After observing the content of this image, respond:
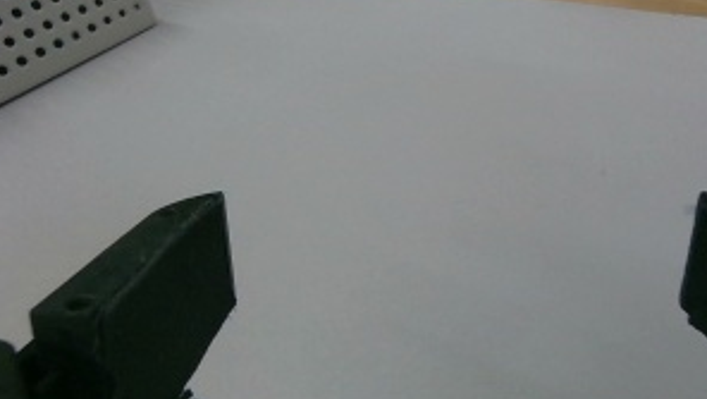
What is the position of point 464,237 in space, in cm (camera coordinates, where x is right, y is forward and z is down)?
(5.0, 22.7, 1.7)

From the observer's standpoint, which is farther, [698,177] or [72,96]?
[72,96]

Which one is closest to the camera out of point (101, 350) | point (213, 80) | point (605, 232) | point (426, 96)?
point (101, 350)

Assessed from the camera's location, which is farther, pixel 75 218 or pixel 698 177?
pixel 75 218

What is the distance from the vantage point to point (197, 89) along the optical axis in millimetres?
380

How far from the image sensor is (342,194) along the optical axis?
26.5cm

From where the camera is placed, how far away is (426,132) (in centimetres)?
29.1

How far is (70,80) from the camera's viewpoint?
0.43 m

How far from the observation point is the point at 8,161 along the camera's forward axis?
35.0cm

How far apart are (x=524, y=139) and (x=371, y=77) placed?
122 mm

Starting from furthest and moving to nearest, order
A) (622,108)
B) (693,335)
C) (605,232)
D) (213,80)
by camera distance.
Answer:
(213,80) → (622,108) → (605,232) → (693,335)

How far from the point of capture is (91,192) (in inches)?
12.13

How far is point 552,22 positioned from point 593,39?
1.52 inches

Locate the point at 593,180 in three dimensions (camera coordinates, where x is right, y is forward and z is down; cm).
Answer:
(11.5, 23.7, -0.9)

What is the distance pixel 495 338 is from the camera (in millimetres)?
189

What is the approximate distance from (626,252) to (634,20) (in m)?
0.22

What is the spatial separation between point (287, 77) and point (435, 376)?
249 mm

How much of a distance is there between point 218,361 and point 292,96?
19.2 cm

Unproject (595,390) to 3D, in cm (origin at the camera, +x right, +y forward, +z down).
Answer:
(8.1, 16.6, 6.3)

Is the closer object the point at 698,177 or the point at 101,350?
the point at 101,350

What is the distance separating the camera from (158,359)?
75 millimetres

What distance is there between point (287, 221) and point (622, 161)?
16.7 cm

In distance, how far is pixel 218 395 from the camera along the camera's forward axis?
7.71 inches
